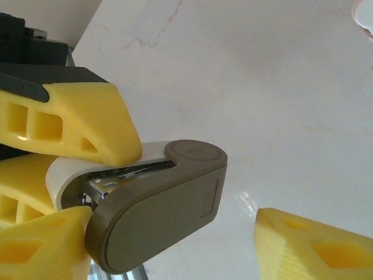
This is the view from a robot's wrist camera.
teleop check: sideways distance from claw to the stapler @ [165, 197]? Measure in cm.
=> 0.3 centimetres to the left
What's the camera depth reading for the stapler @ [165, 197]? Measure in cm.
=> 9.5 centimetres
